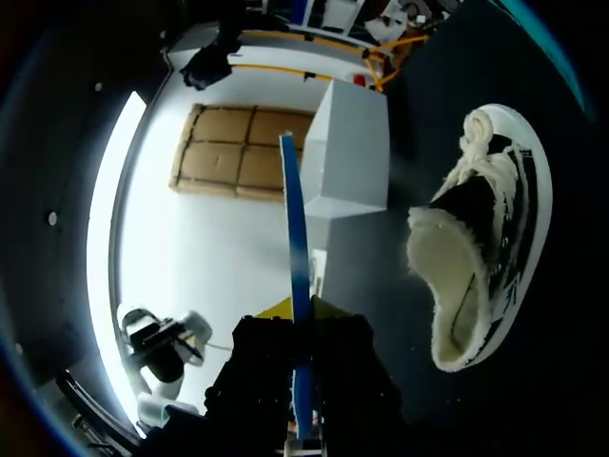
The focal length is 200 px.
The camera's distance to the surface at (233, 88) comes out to 1.57 m.
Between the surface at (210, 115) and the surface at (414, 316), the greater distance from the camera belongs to the surface at (210, 115).
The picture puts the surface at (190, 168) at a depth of 1.39 m.
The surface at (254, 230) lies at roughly 1.54 m from the camera.
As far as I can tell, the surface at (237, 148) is 1.44 m from the camera.
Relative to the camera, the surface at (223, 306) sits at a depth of 1.47 m.
